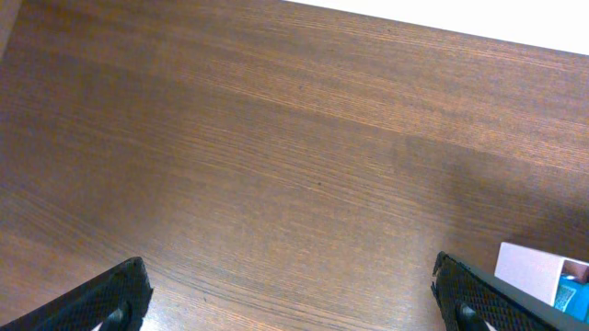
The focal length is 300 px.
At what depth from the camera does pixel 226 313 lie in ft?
1.27

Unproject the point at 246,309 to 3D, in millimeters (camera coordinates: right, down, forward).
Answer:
(-64, 185, 384)

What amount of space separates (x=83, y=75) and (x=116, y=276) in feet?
1.62

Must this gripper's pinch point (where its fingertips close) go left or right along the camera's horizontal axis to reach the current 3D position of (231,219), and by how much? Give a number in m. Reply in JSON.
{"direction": "left", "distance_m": 0.085}

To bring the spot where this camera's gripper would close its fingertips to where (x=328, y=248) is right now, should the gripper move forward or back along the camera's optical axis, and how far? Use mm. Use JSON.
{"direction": "forward", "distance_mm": 286}

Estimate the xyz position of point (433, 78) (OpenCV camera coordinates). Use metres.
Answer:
(0.180, -0.115, 0.390)

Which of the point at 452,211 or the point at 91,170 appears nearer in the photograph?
the point at 452,211

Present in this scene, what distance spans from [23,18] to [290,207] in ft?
1.73

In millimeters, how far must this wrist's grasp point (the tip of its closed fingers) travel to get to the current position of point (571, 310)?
298

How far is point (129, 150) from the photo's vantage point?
42.9 centimetres

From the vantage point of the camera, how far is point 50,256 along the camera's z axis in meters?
0.42

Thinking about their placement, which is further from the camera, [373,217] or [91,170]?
[91,170]

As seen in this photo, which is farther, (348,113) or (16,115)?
(16,115)

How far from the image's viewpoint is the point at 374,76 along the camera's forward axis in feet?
1.31

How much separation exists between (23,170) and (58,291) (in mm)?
188

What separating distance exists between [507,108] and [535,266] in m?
0.20

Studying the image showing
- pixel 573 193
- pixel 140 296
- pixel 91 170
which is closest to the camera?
pixel 140 296

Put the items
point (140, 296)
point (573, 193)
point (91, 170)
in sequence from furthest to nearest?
1. point (91, 170)
2. point (573, 193)
3. point (140, 296)

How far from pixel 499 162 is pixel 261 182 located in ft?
0.99

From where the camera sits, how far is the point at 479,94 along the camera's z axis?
15.00 inches

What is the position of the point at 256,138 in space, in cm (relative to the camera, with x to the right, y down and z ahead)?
(-5.4, -3.8, 40.9)

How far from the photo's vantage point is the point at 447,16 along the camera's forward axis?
1.258 ft

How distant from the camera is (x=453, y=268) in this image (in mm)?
85

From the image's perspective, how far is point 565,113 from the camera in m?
0.37

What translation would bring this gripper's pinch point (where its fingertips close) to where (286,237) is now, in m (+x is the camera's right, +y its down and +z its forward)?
(-0.011, 0.059, 0.293)

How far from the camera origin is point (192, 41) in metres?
0.44

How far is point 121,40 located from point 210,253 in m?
0.35
